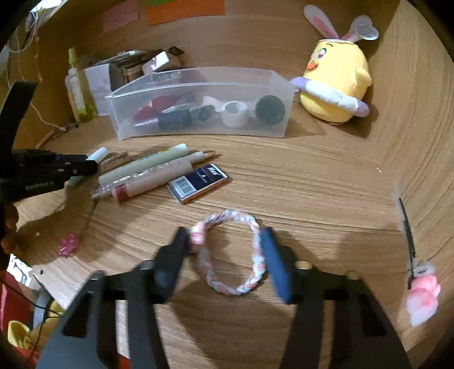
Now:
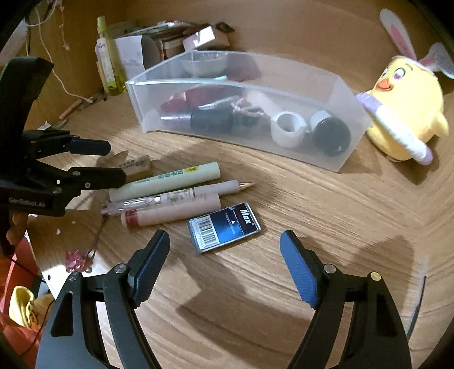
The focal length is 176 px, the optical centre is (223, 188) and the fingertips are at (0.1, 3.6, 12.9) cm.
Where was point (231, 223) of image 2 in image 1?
[203, 176]
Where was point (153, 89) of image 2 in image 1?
[127, 100]
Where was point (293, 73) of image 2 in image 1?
[236, 78]
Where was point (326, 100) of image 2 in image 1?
[263, 88]
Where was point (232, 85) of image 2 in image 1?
[189, 86]
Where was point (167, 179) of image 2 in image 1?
[146, 160]
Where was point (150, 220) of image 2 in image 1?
[136, 189]
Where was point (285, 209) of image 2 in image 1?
[245, 165]
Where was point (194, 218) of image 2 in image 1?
[172, 180]
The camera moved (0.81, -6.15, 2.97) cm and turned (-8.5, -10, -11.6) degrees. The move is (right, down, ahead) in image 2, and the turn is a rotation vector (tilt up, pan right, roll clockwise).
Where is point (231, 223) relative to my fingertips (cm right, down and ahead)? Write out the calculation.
Match in image 1: (203, 176)
Lens distortion: small
Without the rotation = (203, 176) rotated by (8.5, 10, 11.6) degrees = (239, 149)
Disparity in y = 149 - 223 = -74 px
Pixels from centre = 149 - 188 = -39 px
Depth = (focal length * move down - pixels from centre * move ahead) / disparity = (176 * (-6.15) - (-39) * 2.97) / (-74) = (-1082.4 - (-115.83)) / (-74) = -966.57 / (-74) = 13.1 cm
Right of the camera = (x - centre x) * depth / focal length = (231 - 223) * 13.1 / 176 = 0.6 cm
Down from the camera = (y - centre y) * depth / focal length = (223 - 188) * 13.1 / 176 = 2.6 cm
Offset = (right, down, depth) - fingertips = (0.6, 2.6, 13.1) - (0.1, 3.6, 12.9) = (0.5, -1.0, 0.2) cm
If I closed now, would that point be between the fingertips? maybe
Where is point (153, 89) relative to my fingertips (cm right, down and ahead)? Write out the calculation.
Match in image 1: (127, 100)
Lens distortion: too large to triangulate
Depth by eye ≈ 15.3 cm
Right of the camera ≈ -7.4 cm
Down from the camera ≈ -10.5 cm
Offset = (right, down, depth) - fingertips = (-7.4, -10.5, 15.3) - (0.1, 3.6, 12.9) = (-7.5, -14.1, 2.4) cm
If I closed now, would that point be between the fingertips? no
